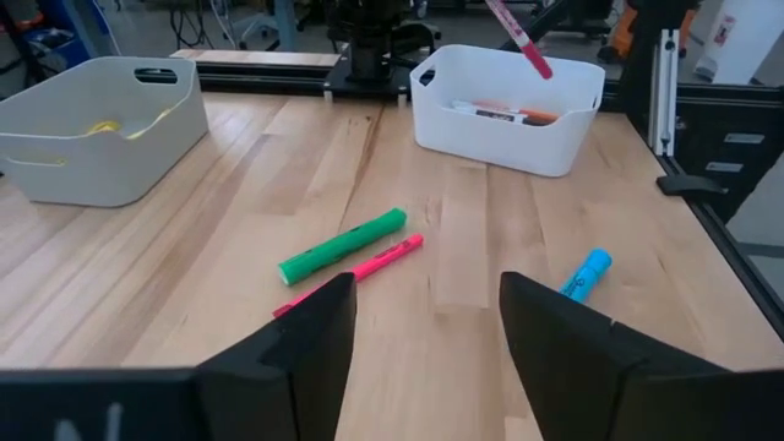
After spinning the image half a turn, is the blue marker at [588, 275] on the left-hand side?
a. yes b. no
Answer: a.
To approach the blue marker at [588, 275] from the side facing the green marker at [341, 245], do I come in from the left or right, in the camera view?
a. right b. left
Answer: b.
